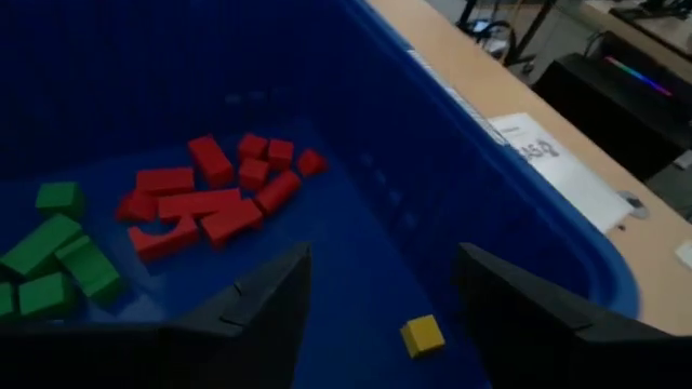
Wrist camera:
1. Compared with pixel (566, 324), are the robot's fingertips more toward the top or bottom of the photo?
Top
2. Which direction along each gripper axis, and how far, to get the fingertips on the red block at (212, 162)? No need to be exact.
Left by 17 centimetres, down by 6 centimetres, forward by 31 centimetres
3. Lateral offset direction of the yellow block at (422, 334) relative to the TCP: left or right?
Right
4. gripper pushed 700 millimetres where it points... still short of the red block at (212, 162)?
No
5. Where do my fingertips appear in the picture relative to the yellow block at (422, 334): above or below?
Above
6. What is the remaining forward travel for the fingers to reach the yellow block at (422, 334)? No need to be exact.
18 centimetres
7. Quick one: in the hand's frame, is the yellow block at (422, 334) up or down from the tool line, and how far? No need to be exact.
Down by 20 centimetres
